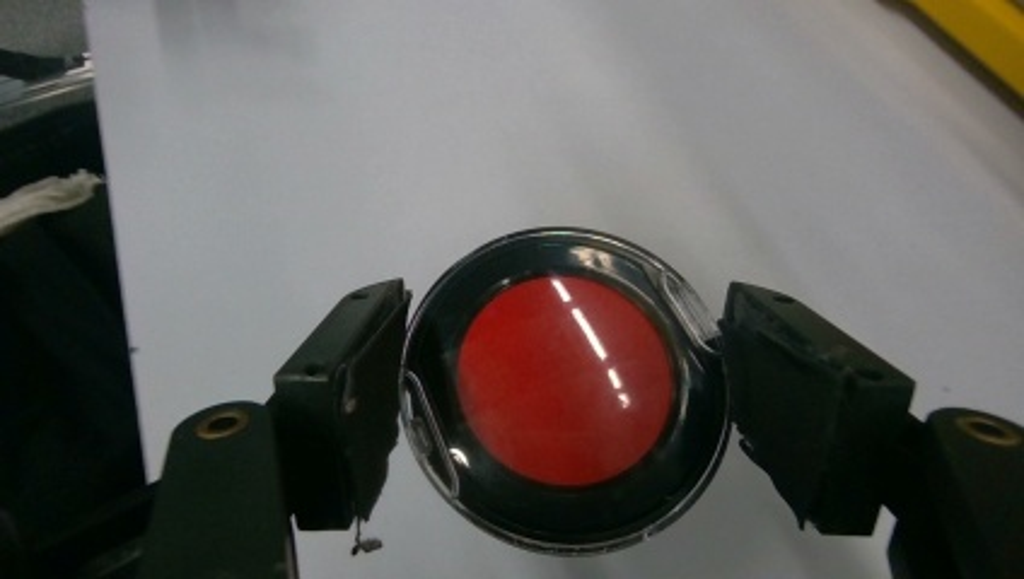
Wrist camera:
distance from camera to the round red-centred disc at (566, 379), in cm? 8.1 cm
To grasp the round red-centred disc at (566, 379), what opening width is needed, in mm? 33 mm
